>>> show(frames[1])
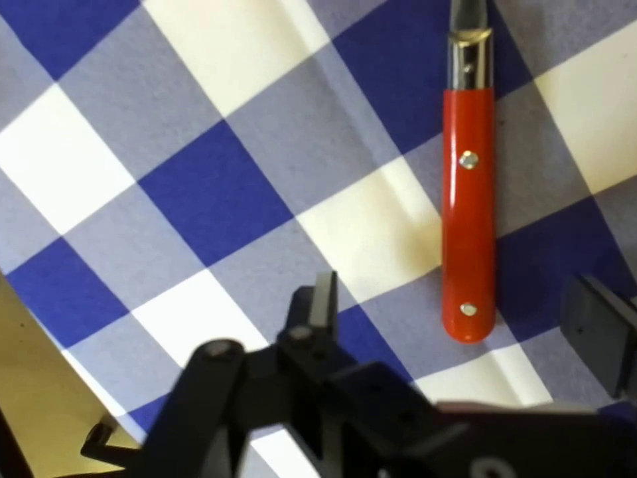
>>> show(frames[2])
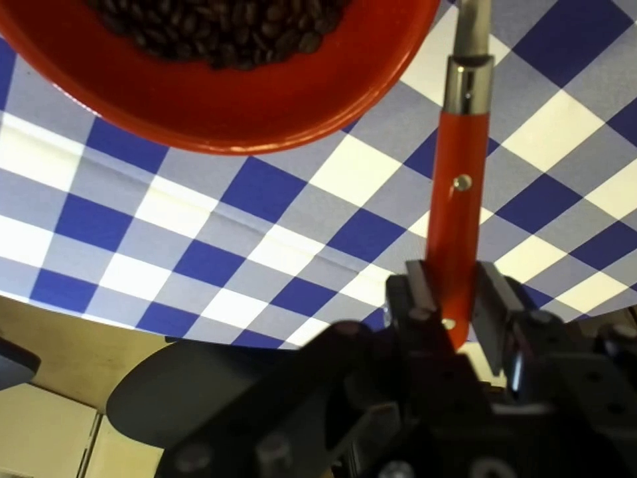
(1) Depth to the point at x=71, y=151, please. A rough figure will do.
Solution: 295 millimetres
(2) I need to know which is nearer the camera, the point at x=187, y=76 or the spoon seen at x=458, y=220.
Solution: the spoon seen at x=458, y=220
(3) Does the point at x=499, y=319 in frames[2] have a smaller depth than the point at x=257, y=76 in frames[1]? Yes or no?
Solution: yes
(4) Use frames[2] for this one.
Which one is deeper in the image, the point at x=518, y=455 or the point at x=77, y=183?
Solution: the point at x=77, y=183
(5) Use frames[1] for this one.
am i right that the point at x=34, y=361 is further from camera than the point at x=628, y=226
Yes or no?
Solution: yes
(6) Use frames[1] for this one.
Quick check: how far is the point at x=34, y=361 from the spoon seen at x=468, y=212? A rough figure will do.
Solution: 1622 millimetres
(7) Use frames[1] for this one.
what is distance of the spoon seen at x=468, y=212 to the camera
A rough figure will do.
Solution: 151 millimetres
